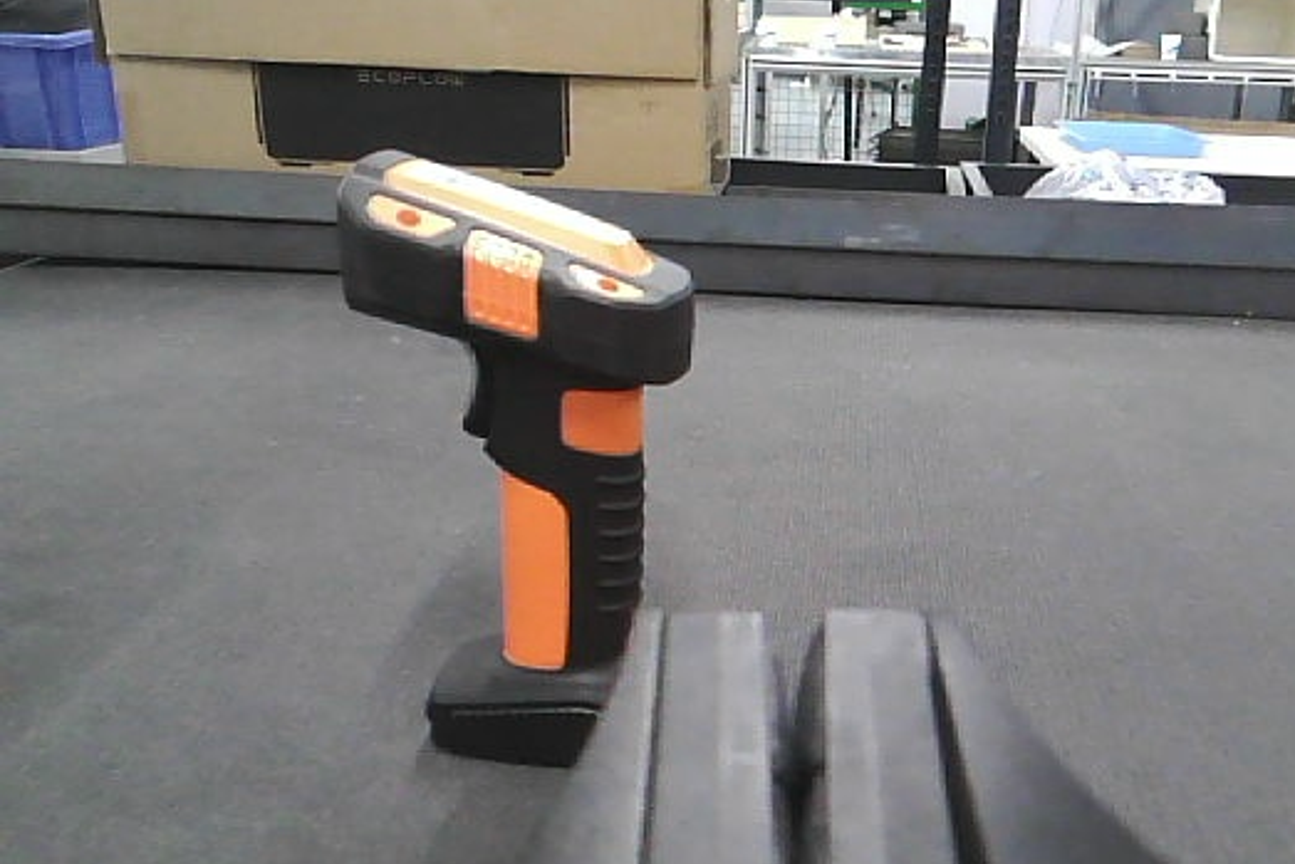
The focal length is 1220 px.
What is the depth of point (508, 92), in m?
0.988
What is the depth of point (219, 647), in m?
0.454
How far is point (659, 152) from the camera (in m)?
1.004
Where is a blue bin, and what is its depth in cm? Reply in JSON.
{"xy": [58, 97], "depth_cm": 171.0}
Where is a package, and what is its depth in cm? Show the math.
Position in the image: (531, 38)
Endpoints: (99, 21), (735, 46)
Size in pixels = sqrt((735 - 99)^2 + (46 - 21)^2) = 636 px
Real size ≈ 49.7 cm
Distance from the camera = focal length * real size / size in pixels = 1220 * 49.7 / 636 = 95.3 cm
